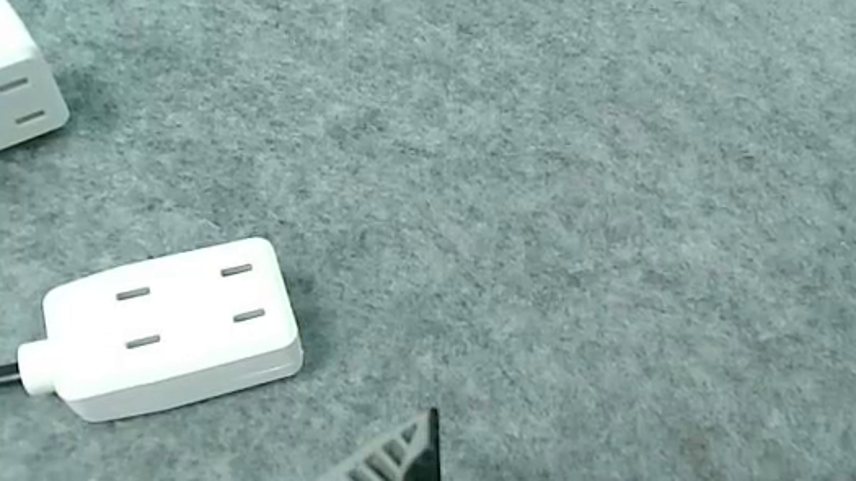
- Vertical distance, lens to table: 17.6 cm
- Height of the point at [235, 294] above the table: 2.0 cm
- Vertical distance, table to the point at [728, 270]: 0.0 cm
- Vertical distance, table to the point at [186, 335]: 2.0 cm
